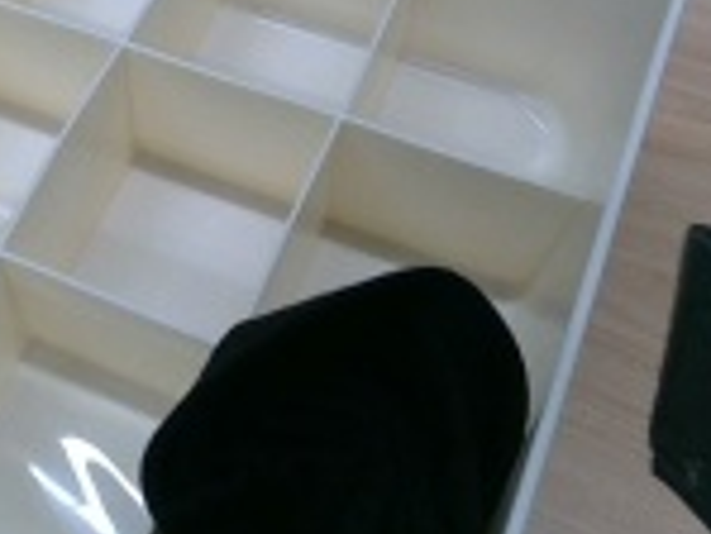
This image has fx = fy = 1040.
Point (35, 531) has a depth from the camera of 9.5 in.
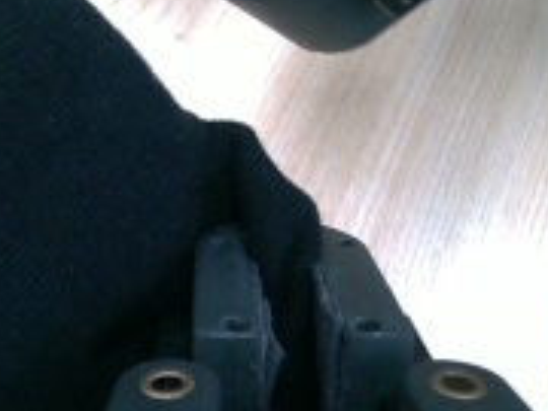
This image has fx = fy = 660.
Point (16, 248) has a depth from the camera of 3.0 in.
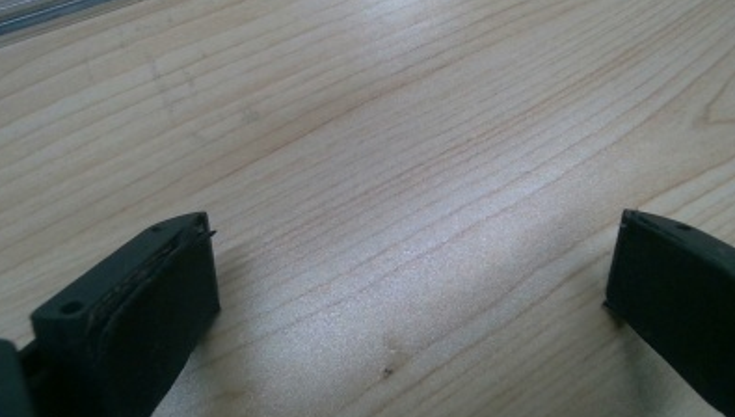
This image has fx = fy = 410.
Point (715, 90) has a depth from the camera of 4.8 in.
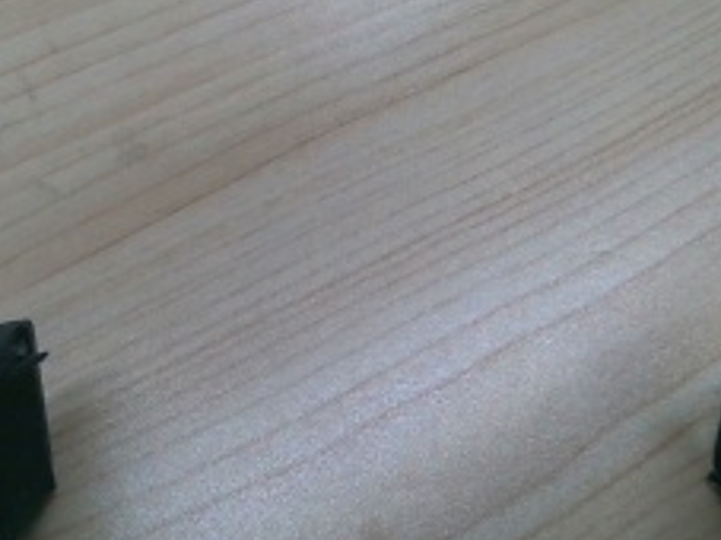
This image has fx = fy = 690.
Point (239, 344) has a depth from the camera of 4.1 in.
